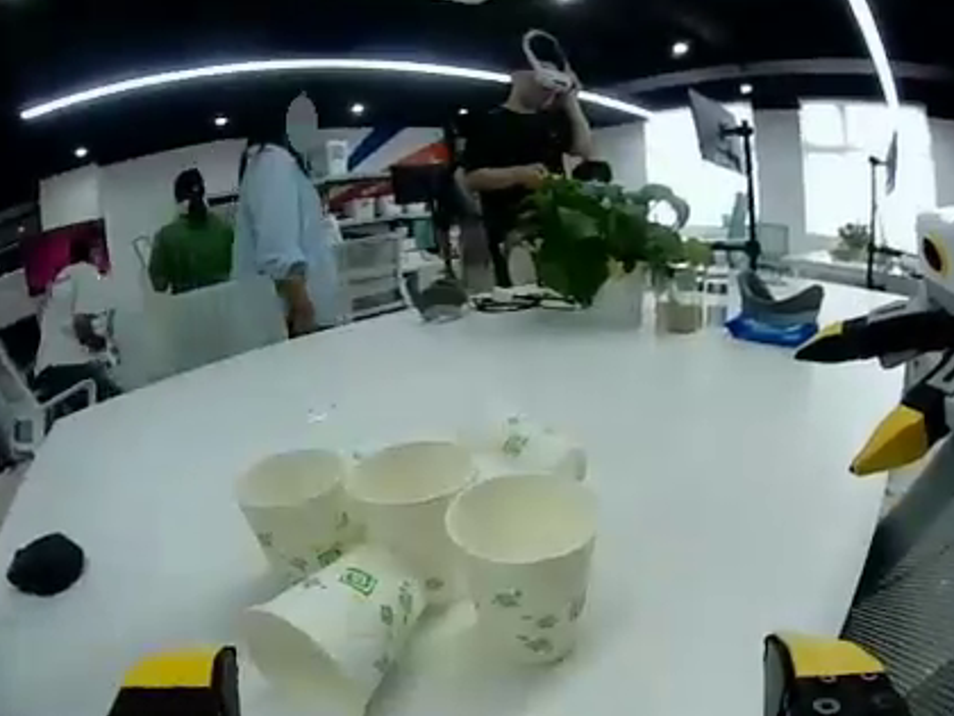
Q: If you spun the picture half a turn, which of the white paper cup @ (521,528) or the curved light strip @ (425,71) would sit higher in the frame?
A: the white paper cup
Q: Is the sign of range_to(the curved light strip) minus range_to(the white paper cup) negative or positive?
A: positive
